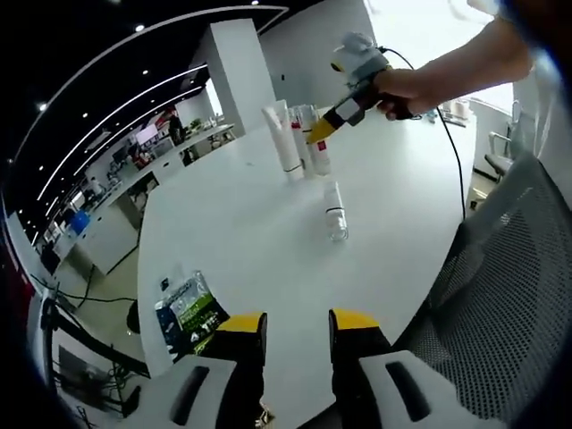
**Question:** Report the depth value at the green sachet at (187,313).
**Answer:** About 8.8 in.

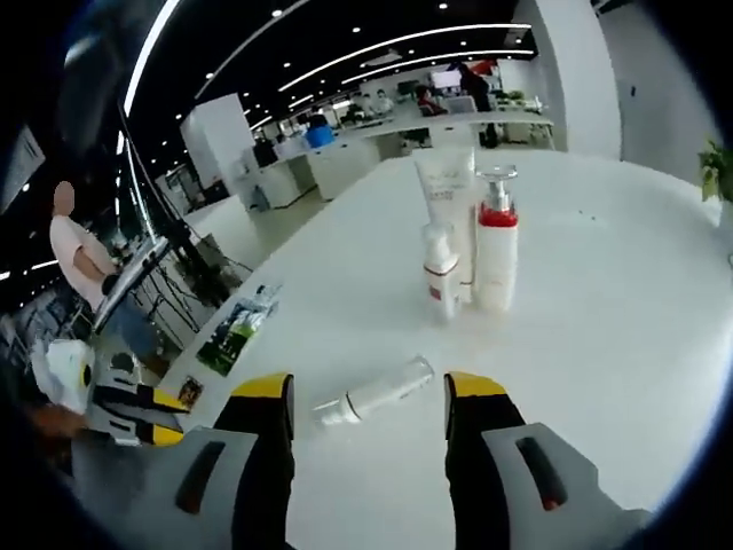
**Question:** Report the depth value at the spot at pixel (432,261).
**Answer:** About 8.7 in.

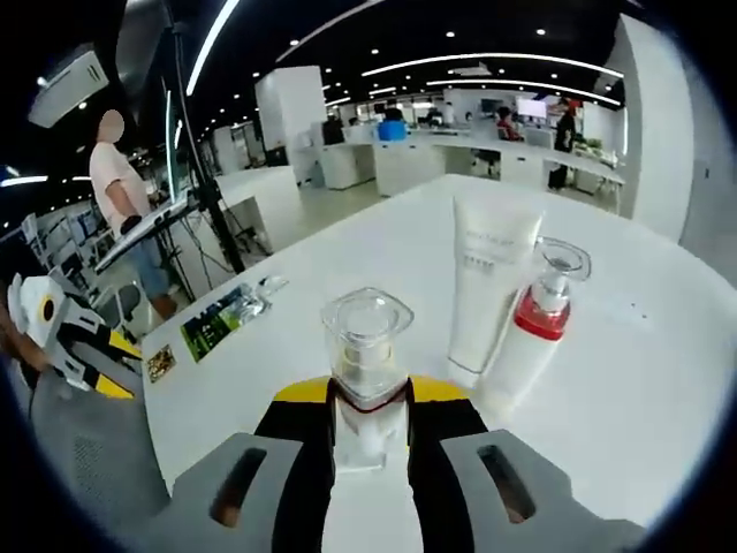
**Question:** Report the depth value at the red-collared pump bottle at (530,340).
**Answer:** About 4.8 in.

